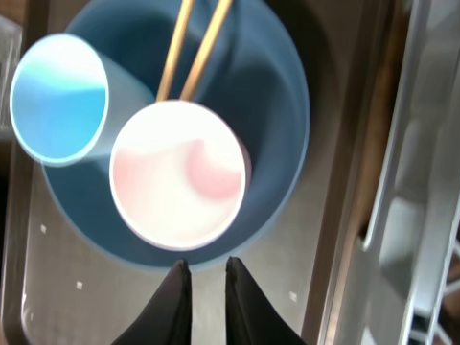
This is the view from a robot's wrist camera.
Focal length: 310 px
left or right: which way does the light blue cup @ x=77, y=96 go to reach the pale pink cup @ x=179, y=157?
[A] right
[B] left
A
Which way, up or down in the image, would the pale pink cup @ x=179, y=157 have to slide to end up at the light blue cup @ x=77, y=96?
[A] up
[B] down
A
